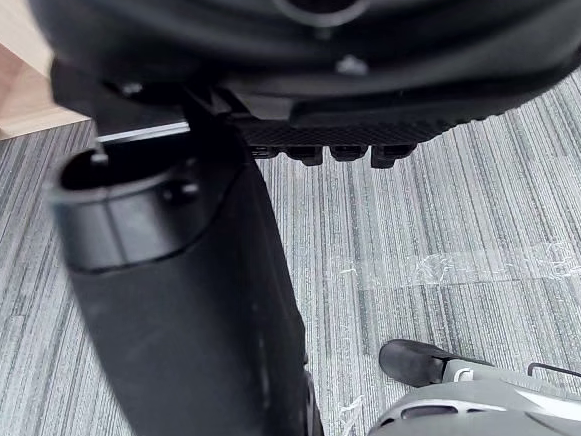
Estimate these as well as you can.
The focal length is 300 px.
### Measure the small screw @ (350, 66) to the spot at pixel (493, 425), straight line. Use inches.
approx. 6.9 in

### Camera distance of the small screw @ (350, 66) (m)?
approx. 0.043 m

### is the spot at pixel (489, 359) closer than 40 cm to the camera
no

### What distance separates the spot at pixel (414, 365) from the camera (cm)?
approx. 51.1 cm

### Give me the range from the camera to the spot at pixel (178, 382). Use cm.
approx. 4.4 cm

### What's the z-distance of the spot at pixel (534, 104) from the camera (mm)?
approx. 651 mm

